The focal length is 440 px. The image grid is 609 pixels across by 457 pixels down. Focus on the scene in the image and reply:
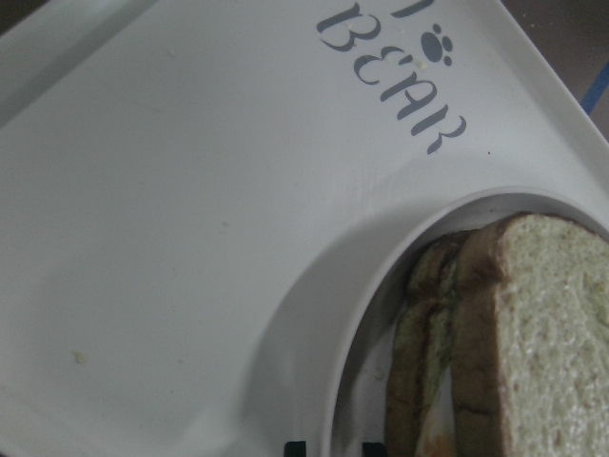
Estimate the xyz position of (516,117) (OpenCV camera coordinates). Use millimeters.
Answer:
(110, -59, 230)

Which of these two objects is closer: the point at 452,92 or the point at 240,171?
the point at 240,171

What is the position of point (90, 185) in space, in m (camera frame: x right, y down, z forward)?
(-0.071, -0.015, 0.147)

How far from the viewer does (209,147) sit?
16.4cm

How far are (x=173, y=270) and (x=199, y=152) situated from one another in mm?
44

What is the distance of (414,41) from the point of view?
0.681ft

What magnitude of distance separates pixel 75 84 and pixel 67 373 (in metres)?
0.094

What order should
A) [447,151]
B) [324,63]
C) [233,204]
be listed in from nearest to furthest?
[233,204] → [324,63] → [447,151]

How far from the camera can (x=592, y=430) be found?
0.482ft

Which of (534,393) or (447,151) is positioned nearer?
(534,393)

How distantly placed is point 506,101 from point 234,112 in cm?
14.5

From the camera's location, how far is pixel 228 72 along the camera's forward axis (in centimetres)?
17.0

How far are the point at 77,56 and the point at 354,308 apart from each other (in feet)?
0.446

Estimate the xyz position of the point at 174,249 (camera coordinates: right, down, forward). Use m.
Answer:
(-0.046, 0.007, 0.155)

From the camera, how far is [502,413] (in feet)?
0.430

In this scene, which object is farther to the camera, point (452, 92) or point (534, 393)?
point (452, 92)

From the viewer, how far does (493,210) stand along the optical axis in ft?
0.675

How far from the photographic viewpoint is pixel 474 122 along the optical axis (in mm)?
218

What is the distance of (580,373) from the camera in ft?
0.496

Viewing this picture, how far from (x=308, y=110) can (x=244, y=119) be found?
28 mm

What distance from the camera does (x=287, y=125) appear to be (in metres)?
0.177

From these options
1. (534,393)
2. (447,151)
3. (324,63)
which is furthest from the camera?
(447,151)
